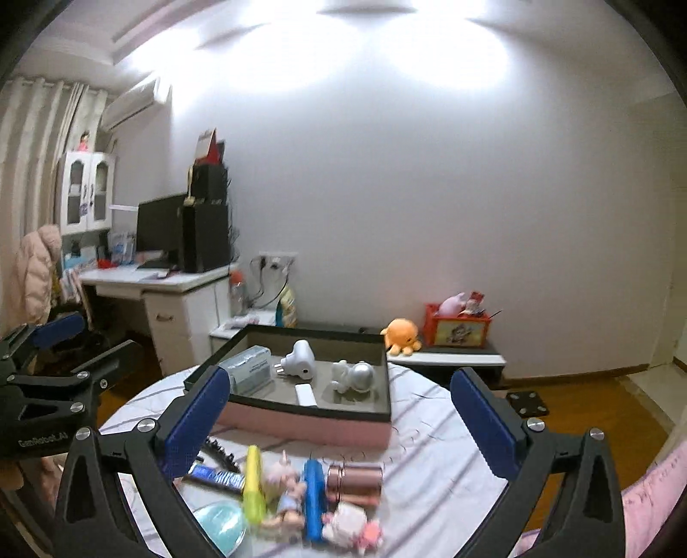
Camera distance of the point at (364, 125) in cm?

123 centimetres

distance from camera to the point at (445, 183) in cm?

124 centimetres

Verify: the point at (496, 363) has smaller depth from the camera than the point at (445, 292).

yes

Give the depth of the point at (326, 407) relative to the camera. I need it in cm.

36 centimetres

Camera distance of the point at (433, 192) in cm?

127 centimetres

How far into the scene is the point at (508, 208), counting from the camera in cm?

121 centimetres

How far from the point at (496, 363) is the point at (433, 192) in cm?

92 centimetres

